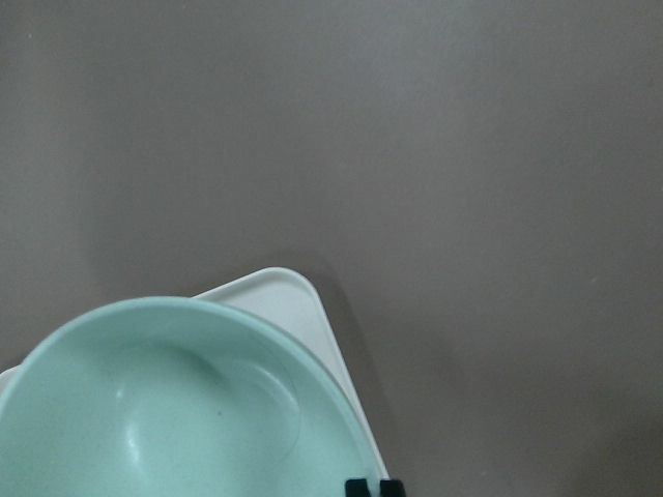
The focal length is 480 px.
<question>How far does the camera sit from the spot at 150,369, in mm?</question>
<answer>206 mm</answer>
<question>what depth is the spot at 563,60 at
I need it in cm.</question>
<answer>33 cm</answer>
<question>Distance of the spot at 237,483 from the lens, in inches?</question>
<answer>8 in</answer>
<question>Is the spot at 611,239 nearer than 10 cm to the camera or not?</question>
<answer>No</answer>
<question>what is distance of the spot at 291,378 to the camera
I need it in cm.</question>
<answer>21 cm</answer>
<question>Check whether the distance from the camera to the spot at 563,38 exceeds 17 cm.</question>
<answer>Yes</answer>
